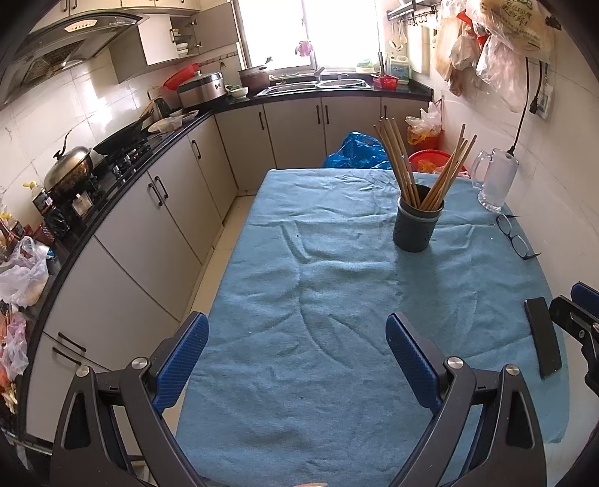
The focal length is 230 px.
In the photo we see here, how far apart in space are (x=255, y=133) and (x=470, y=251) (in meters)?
1.450

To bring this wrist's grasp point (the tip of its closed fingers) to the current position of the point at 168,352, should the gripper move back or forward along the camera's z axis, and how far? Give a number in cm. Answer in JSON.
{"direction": "back", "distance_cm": 5.3}

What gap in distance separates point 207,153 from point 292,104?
0.623 m

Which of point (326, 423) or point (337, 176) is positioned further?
point (337, 176)

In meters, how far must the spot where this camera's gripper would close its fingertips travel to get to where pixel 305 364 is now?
0.200

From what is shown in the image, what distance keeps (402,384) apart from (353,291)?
167 millimetres

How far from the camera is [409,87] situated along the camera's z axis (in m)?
1.183

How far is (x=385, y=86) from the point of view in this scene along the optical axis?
3.645 ft

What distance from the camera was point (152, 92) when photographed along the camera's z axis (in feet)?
3.979

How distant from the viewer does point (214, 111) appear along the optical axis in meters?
1.279

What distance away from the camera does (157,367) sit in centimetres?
6.7

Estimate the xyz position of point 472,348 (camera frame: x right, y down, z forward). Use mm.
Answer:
(269, 152, 255)

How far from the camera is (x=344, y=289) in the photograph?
1.185 feet

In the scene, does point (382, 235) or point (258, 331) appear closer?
point (258, 331)

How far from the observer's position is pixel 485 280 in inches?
12.78

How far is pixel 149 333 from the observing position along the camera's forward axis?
835 millimetres

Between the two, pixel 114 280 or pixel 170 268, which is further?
pixel 170 268

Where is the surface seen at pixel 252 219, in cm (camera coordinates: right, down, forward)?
(-10.0, -6.8, 49.9)

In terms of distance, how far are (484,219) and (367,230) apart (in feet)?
1.041

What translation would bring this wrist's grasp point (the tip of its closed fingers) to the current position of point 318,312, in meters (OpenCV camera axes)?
(0.031, 0.059, 0.209)

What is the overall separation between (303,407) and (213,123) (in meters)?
1.609

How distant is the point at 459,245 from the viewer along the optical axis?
38.5 centimetres

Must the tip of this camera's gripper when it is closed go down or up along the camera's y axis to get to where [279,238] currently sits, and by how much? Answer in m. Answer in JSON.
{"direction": "up", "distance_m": 0.057}

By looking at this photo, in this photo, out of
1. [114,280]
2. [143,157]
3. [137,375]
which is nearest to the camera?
[137,375]

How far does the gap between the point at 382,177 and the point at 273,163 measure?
118.6cm

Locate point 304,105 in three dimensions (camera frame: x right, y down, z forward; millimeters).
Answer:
(38, -894, 1225)

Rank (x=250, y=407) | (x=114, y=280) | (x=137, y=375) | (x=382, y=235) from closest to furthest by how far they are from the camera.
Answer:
(x=137, y=375)
(x=250, y=407)
(x=382, y=235)
(x=114, y=280)
